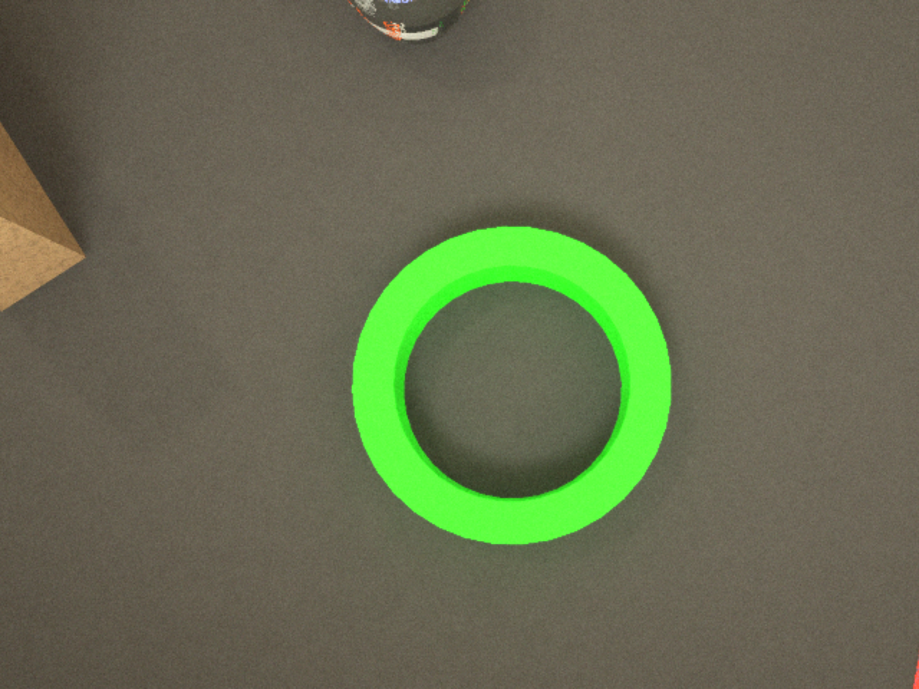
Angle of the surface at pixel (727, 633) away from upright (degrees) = 90
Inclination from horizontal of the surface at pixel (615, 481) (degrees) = 0
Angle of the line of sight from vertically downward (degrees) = 9
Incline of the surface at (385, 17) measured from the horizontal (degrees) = 82
